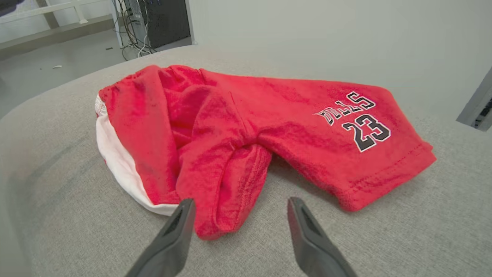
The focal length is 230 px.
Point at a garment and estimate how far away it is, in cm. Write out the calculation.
Position in the image: (265, 120)
Endpoints: (96, 142), (416, 175)
Span in the image = √((416 − 96)² + (175 − 142)²) = 322 px
Actual span ≈ 28.8 cm
Depth = focal length × actual span ÷ span in the image = 230 × 28.8 ÷ 322 = 20.6 cm
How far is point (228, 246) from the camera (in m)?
0.171
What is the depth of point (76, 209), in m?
0.213
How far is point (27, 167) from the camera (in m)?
0.261
